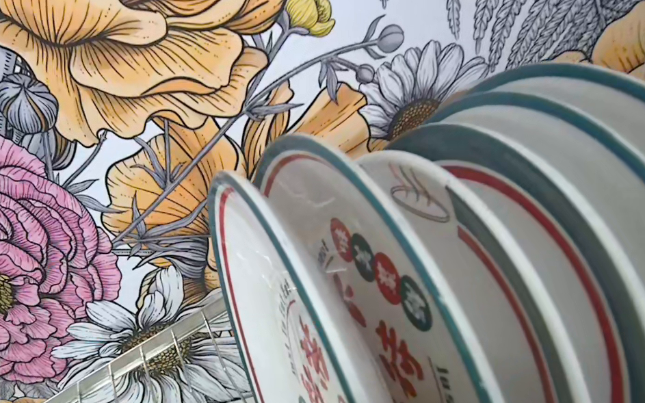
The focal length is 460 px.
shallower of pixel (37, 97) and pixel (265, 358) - Pixel (265, 358)
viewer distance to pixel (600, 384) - 13.5 cm
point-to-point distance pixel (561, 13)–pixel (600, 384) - 37.3 cm
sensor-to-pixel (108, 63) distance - 38.9 cm
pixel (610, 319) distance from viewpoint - 13.5 cm
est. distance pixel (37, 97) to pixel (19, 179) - 8.4 cm
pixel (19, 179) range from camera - 42.0 cm
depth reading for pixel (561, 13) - 44.0 cm
